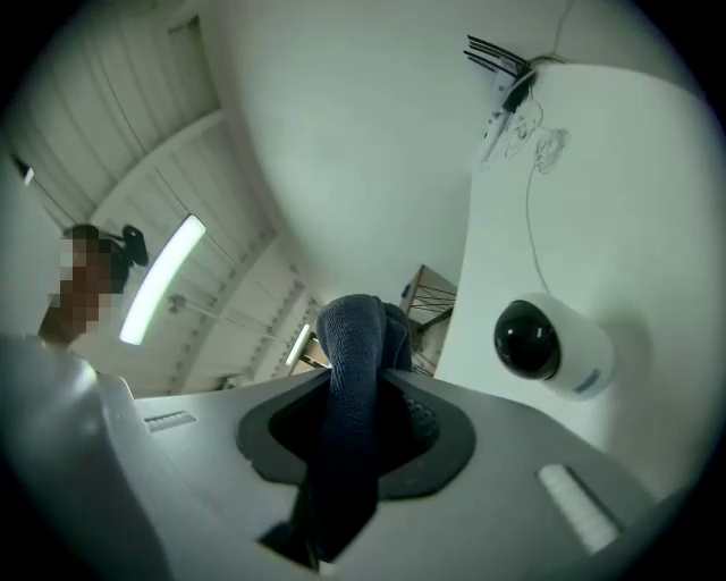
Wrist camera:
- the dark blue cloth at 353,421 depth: 7.5 cm
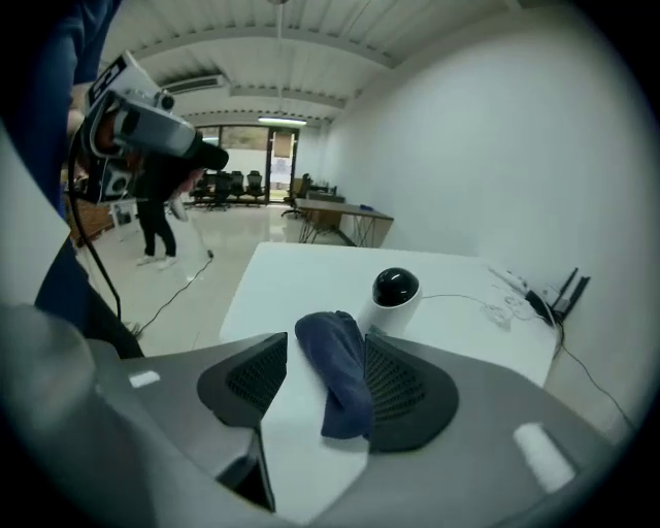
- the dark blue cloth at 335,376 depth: 12.0 cm
